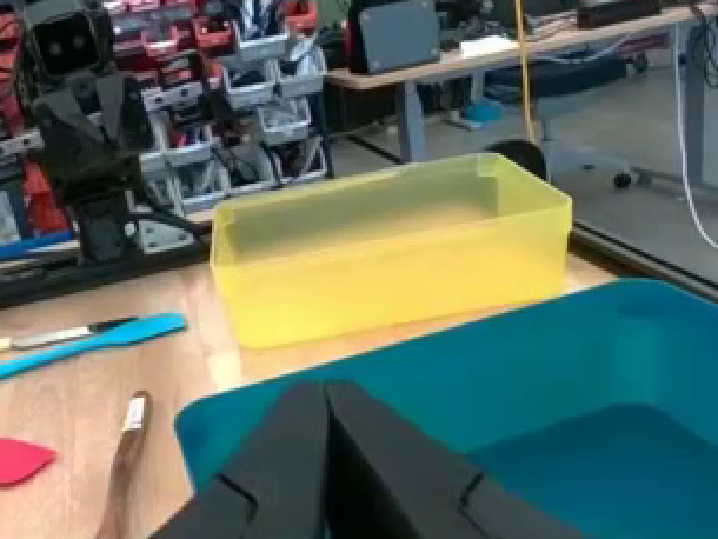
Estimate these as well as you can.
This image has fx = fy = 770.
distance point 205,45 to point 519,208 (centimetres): 180.3
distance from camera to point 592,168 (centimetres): 379.6
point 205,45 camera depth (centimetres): 223.4
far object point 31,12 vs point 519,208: point 519,208
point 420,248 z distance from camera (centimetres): 53.2
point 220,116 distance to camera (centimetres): 229.5
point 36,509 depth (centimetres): 39.6
